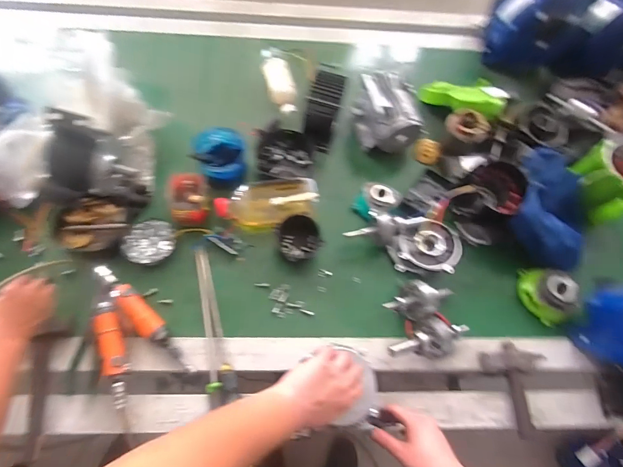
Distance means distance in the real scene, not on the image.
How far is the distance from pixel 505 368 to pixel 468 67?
0.903 m

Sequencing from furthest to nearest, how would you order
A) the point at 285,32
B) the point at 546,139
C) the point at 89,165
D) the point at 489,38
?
the point at 285,32 → the point at 489,38 → the point at 546,139 → the point at 89,165

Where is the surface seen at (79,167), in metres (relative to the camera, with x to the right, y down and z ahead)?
(-0.450, -0.129, 0.669)

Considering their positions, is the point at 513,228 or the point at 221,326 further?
the point at 513,228

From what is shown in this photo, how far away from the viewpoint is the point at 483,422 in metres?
0.682

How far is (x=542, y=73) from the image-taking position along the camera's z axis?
1.069 metres

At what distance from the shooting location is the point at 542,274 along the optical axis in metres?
0.761

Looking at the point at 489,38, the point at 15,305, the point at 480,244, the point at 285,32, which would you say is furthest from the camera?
the point at 285,32

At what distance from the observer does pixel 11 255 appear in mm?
723

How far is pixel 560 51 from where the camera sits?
3.317 feet

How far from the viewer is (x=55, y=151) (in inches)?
25.32

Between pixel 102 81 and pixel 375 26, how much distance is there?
876mm

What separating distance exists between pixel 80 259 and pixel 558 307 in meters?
0.979

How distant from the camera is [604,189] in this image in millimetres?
757

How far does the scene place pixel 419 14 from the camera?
120.6cm

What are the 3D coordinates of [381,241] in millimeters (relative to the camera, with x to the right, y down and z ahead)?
(151, 17, 775)

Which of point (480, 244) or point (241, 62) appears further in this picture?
point (241, 62)

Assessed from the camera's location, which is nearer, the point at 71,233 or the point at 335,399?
the point at 335,399

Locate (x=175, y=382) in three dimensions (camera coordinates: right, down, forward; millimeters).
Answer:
(-511, 559, 1292)

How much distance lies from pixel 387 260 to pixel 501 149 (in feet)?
1.414

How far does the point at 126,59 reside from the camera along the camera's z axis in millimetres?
842

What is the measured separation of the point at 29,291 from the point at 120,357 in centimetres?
19.3

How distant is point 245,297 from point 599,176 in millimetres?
783
